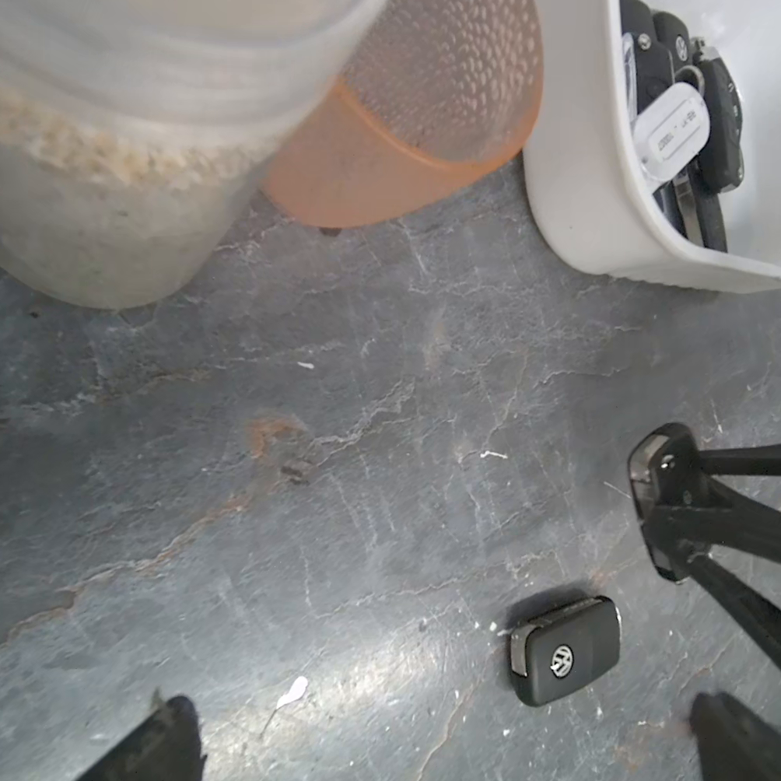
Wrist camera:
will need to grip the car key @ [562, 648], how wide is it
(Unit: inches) 1.5 in
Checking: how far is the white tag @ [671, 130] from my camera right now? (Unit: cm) 23.8 cm
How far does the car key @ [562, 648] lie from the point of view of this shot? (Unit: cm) 22.9 cm
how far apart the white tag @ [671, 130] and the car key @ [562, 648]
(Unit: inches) 8.8 in
